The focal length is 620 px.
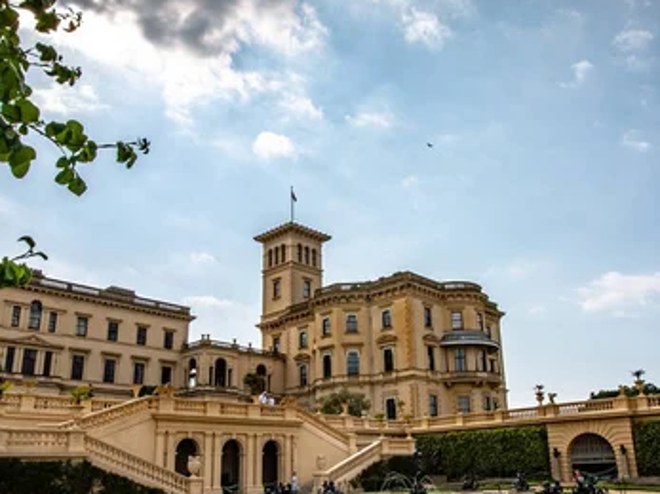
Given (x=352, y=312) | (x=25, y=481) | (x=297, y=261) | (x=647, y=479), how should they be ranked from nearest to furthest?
1. (x=25, y=481)
2. (x=647, y=479)
3. (x=352, y=312)
4. (x=297, y=261)

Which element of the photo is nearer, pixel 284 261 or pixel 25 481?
pixel 25 481

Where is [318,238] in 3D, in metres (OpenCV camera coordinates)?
(-1.20, -0.79, 69.04)

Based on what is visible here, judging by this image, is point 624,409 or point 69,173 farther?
point 624,409

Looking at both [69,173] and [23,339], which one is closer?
[69,173]

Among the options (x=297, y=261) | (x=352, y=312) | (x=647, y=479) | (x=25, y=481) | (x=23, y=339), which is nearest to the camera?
(x=25, y=481)

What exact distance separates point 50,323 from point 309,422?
26042 millimetres

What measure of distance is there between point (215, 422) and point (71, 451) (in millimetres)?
8633

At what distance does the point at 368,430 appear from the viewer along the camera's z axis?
40.0 metres

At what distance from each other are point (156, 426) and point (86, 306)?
2684cm

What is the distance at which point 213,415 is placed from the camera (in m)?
30.7

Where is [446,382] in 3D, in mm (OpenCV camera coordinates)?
(10020, 11788, 52786)

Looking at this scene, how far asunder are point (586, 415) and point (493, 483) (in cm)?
652

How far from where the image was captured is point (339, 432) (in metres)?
36.6

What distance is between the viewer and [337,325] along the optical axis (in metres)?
56.1

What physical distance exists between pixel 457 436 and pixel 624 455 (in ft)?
32.9

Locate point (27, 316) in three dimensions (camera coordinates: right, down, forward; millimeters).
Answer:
(-23569, 5539, 49295)

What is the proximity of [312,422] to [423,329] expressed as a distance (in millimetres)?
20741

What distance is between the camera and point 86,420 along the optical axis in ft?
86.0

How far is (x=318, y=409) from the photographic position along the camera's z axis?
5152cm

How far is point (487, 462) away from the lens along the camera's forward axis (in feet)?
117

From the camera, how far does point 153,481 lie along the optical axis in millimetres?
25243

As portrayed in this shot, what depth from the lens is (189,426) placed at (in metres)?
29.6
